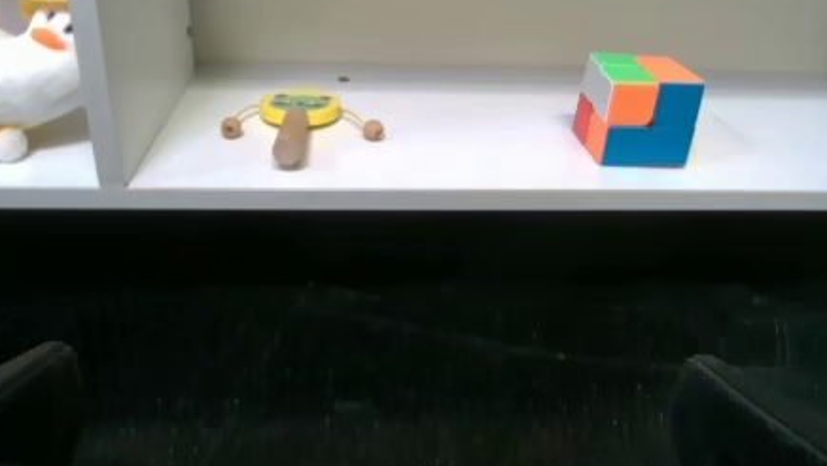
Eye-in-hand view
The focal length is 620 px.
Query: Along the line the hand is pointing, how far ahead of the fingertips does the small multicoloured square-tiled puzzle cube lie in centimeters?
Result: 23.9 cm
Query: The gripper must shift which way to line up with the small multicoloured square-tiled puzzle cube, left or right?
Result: right
